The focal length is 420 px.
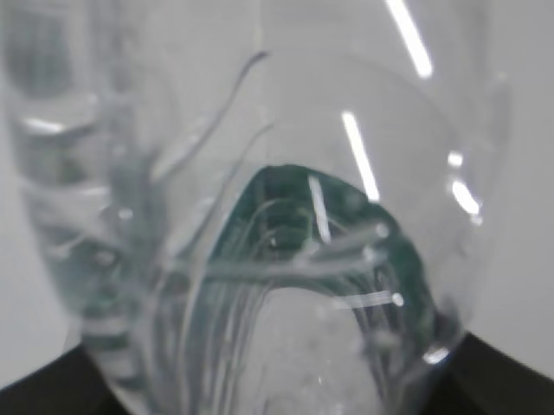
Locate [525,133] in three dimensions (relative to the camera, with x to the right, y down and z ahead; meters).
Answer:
(0.161, -0.038, 0.279)

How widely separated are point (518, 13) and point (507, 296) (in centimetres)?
19.3

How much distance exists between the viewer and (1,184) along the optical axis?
0.34 meters

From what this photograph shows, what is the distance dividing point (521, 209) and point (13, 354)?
387 millimetres

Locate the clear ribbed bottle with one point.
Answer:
(260, 173)

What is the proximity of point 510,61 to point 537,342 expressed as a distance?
0.18 meters

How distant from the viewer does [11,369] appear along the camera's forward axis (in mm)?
337

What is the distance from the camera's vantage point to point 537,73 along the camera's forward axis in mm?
285

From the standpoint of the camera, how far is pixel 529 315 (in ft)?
0.83

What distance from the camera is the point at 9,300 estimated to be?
34.7cm

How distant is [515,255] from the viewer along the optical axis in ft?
0.86

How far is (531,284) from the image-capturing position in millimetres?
257

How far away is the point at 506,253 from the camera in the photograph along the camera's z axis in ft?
0.86

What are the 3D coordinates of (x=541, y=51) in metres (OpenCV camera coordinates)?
(0.178, -0.095, 0.290)
